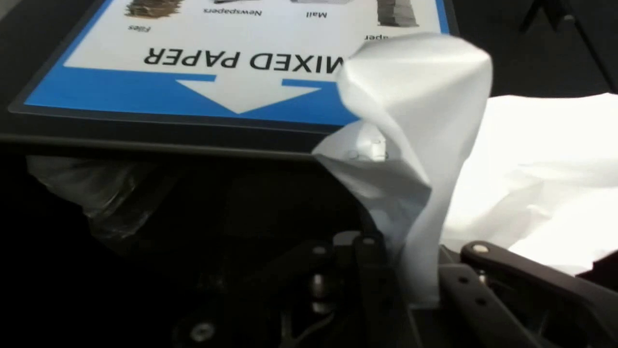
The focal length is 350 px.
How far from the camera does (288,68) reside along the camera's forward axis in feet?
0.793

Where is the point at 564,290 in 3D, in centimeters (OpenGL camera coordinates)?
(7.1, -3.2, -9.9)

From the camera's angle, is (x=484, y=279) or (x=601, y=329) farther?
(x=484, y=279)

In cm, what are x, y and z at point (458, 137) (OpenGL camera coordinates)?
(4.9, 1.3, -11.8)

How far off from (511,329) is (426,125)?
64 mm

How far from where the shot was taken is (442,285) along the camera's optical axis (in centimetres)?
9.9

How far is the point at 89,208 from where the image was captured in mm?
333

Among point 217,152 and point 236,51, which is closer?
point 217,152

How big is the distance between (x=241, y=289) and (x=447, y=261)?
0.066m

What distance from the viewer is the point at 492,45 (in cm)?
25.7

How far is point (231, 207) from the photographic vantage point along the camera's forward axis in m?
0.611

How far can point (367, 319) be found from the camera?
0.081 meters

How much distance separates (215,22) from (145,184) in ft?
0.601

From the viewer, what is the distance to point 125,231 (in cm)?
37.4

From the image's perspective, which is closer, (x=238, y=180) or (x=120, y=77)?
(x=120, y=77)

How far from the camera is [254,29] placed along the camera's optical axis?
0.878 ft

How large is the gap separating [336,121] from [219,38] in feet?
0.384

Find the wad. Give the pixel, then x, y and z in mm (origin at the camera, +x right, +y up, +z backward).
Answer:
[425,110], at (38, 21, -116)
